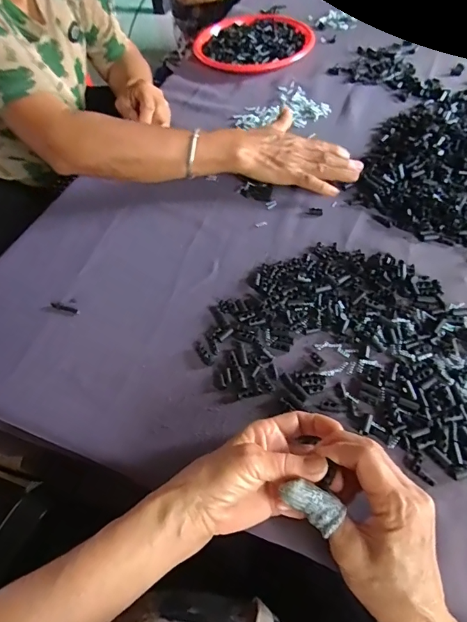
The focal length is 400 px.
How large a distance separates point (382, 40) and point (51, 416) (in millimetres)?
905

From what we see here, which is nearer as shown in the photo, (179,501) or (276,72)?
(179,501)

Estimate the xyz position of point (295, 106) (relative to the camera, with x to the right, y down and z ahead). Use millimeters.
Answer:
(105, -348, 681)

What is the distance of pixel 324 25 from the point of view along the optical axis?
0.861 metres

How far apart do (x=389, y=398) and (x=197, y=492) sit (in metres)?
0.194

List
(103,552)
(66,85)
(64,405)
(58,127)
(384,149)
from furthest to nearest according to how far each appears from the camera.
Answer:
(66,85), (384,149), (58,127), (64,405), (103,552)

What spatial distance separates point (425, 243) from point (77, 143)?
16.77 inches

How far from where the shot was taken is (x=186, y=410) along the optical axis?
37.9 cm

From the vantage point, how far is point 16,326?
442 millimetres

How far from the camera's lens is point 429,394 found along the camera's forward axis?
0.368m

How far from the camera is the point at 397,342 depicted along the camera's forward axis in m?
0.403

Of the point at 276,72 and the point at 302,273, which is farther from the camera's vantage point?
the point at 276,72

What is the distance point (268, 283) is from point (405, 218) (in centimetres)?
19.7

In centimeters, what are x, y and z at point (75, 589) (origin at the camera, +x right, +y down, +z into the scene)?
(-10.4, 18.5, 26.6)

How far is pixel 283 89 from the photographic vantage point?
71.6 centimetres

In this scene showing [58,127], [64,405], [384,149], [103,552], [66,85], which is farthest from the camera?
[66,85]

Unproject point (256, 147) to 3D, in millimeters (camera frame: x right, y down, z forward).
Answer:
(30, -211, 519)

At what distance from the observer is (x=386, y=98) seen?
68.0cm

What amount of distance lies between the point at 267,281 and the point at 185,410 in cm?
17.4

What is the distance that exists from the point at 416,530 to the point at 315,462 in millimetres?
73

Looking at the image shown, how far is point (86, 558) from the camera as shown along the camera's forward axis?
0.900ft

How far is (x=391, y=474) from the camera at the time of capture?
0.855 ft

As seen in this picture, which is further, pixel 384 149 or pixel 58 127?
pixel 384 149
